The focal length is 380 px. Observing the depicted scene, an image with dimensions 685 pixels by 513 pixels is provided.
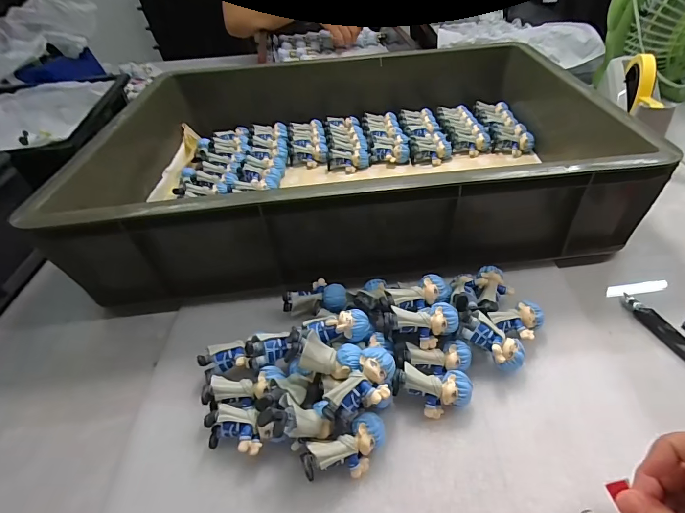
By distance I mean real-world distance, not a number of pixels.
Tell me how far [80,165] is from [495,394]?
0.46 meters

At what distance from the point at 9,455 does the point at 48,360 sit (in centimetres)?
9.1

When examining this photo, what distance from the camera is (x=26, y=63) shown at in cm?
79.3

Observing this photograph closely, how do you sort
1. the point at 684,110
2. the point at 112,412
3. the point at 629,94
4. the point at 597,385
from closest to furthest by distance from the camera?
the point at 597,385 < the point at 112,412 < the point at 629,94 < the point at 684,110

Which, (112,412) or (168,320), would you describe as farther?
(168,320)

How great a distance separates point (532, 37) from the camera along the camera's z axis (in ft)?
2.35

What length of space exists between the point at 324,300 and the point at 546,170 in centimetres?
24.0

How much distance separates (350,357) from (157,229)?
0.731 feet

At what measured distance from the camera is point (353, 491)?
27.4cm

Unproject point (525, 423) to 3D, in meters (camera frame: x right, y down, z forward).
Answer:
(0.144, 0.131, 0.287)

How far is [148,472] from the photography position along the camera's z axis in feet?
1.02

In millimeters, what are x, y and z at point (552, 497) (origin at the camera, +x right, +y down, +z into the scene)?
(144, 166, 250)

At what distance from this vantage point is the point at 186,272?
1.363 feet

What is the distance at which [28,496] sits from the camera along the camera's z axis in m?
0.32

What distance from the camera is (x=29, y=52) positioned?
78.6 cm

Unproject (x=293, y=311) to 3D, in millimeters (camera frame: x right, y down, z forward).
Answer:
(-46, 54, 382)

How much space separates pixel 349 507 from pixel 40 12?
108.6 centimetres

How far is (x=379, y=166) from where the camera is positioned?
0.59 metres

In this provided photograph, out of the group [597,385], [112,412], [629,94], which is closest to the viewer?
[597,385]

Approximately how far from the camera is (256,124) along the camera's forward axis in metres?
0.69

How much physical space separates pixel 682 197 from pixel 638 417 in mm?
340

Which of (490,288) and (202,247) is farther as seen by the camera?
(202,247)
